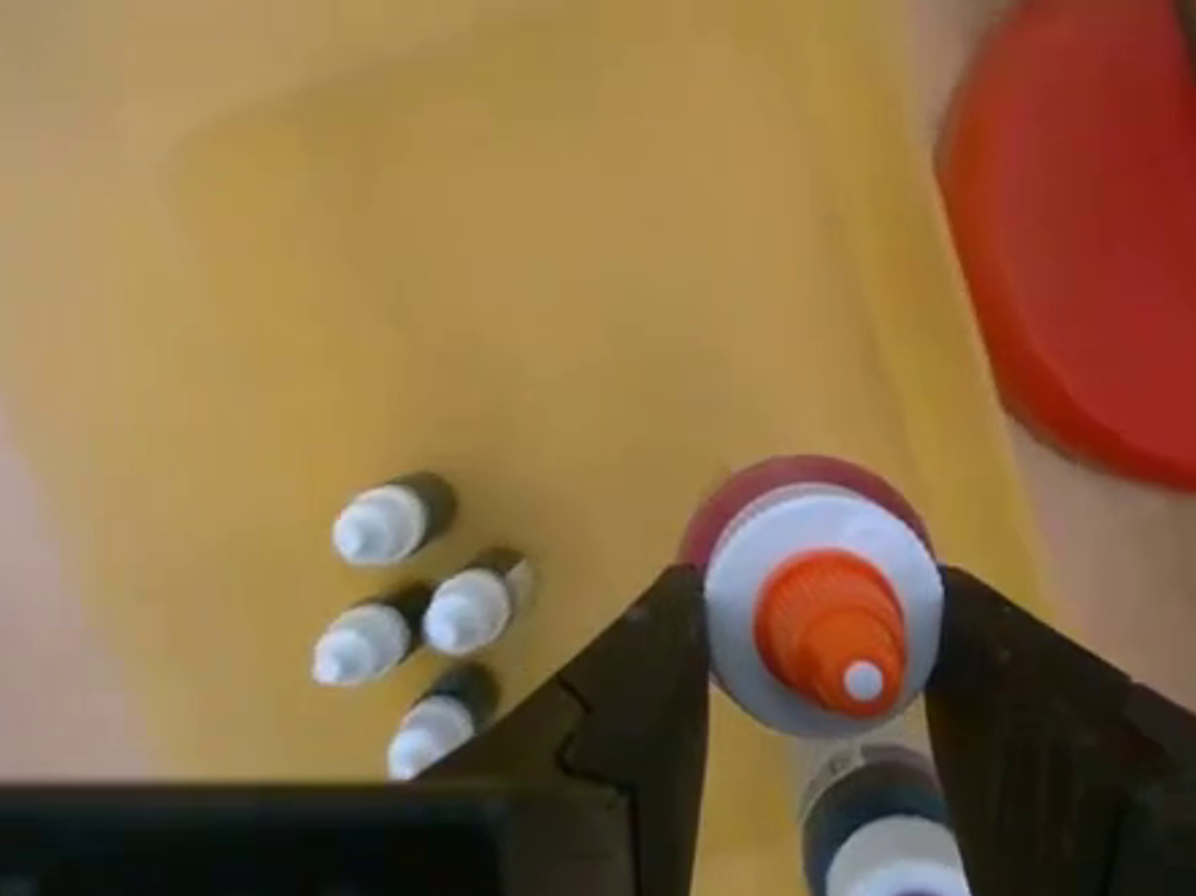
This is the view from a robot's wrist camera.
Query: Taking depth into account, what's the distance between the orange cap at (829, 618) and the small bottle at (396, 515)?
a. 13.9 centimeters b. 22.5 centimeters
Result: a. 13.9 centimeters
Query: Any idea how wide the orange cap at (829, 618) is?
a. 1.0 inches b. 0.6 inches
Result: b. 0.6 inches
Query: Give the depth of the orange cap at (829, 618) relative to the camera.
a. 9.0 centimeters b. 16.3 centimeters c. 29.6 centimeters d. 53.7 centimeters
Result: a. 9.0 centimeters
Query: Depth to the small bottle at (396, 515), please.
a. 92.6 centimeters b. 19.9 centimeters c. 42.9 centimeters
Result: b. 19.9 centimeters
